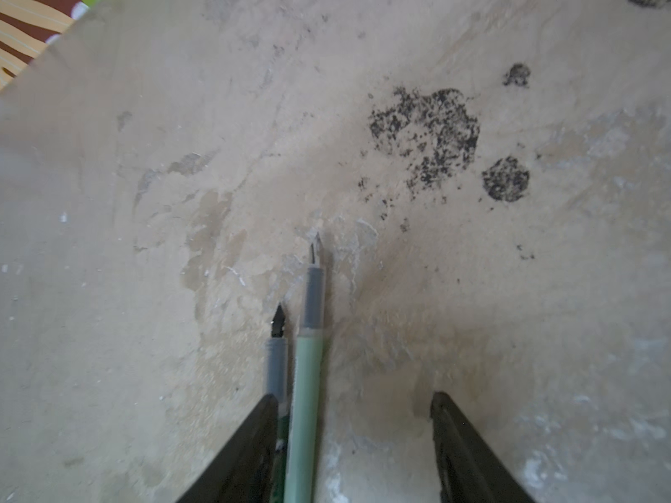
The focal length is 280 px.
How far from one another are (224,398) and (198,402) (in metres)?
0.02

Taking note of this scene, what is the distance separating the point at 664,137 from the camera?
9.8cm

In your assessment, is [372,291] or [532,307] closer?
[532,307]

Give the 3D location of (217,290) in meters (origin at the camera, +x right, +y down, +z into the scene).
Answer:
(-0.065, 0.020, 0.162)

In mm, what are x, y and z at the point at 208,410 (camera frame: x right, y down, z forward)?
(-63, 75, 147)

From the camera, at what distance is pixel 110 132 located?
9.40 inches

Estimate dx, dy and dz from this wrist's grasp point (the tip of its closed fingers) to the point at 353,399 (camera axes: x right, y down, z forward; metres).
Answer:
(0.003, 0.009, 0.026)

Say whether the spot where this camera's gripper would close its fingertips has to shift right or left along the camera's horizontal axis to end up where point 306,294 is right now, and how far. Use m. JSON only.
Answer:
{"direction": "left", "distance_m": 0.018}

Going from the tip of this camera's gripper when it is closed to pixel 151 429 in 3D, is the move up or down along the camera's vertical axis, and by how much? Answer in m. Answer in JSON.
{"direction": "down", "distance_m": 0.039}

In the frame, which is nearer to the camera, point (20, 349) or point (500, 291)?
point (500, 291)

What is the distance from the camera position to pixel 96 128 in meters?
0.25

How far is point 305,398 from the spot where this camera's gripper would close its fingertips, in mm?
32

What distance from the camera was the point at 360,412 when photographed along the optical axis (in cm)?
11.8

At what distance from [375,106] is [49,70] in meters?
0.37

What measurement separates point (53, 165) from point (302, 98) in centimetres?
24.0

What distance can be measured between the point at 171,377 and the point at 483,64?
22.1 centimetres

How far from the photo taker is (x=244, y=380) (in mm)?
143

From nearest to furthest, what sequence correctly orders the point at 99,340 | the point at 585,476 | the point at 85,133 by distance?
the point at 585,476, the point at 99,340, the point at 85,133

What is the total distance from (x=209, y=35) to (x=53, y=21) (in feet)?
0.89

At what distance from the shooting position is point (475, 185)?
12.1 cm

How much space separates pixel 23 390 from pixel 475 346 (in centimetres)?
28.6

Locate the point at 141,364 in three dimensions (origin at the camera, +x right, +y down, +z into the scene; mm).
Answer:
(-111, 61, 171)

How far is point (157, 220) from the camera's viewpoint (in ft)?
0.63

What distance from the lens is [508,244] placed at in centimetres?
11.1

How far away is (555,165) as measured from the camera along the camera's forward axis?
0.11 m

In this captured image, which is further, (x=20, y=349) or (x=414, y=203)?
(x=20, y=349)

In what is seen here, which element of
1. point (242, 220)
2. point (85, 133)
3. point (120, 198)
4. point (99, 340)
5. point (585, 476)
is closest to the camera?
point (585, 476)
